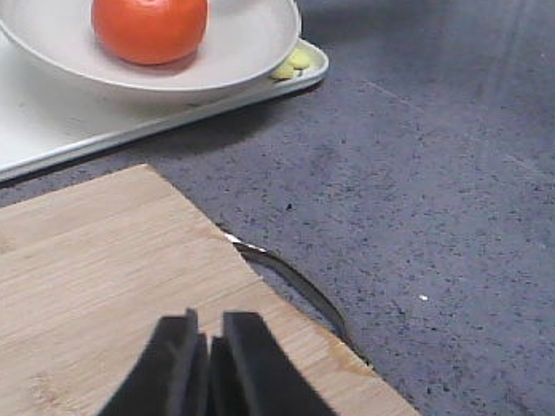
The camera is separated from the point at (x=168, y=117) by 0.483m.
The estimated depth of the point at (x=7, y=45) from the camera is 0.563m.
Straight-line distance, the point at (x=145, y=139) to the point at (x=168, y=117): 0.020m.
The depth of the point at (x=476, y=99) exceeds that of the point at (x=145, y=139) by 0.088m.
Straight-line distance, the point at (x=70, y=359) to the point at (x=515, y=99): 0.390m.
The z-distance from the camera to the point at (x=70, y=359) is 0.319m.
